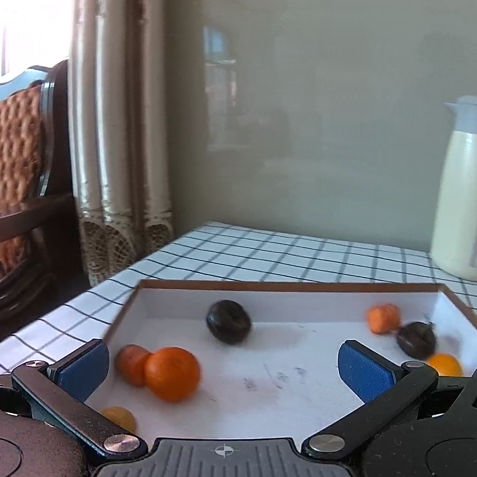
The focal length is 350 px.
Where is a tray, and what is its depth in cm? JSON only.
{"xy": [278, 384], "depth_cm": 26.9}
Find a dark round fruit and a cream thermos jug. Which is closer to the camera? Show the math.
Dark round fruit: pixel (228, 322), depth ≈ 31.8 cm
Cream thermos jug: pixel (473, 227), depth ≈ 40.4 cm
Depths: 31.8 < 40.4
Closer: dark round fruit
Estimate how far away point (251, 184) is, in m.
0.67
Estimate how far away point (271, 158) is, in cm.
63.7
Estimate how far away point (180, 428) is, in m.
0.23
